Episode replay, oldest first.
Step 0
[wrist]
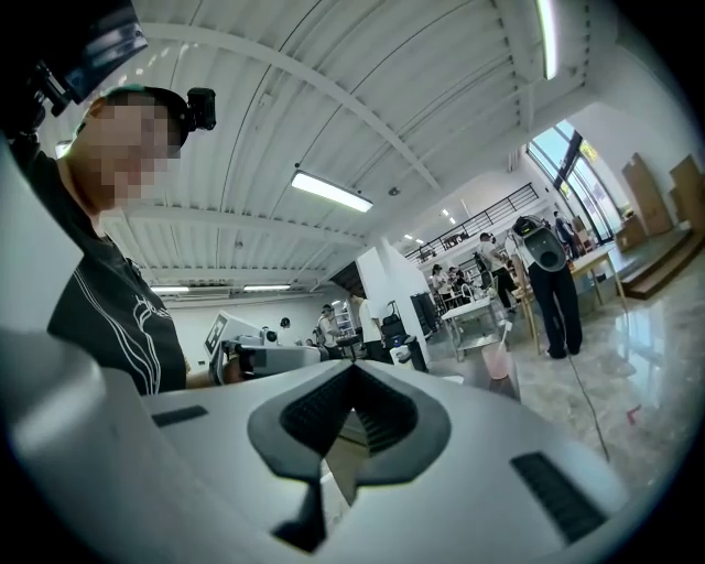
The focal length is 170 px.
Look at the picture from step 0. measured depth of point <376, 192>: 2.2 metres
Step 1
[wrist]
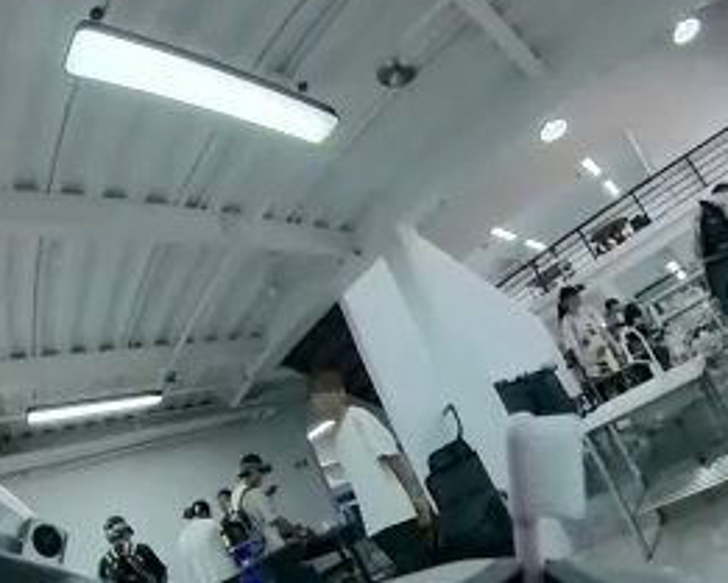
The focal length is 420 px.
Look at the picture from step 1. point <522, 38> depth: 2.1 metres
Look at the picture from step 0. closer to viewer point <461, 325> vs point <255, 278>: point <461, 325>
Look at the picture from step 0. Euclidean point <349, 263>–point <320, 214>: 1.9 metres
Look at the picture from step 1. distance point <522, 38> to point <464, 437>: 2.5 metres
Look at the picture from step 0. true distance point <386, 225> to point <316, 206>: 1.4 metres
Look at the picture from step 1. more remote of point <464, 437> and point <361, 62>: point <464, 437>
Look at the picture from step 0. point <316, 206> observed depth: 2.2 metres
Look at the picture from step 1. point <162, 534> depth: 3.5 metres
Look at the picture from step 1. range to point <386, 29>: 1.9 metres
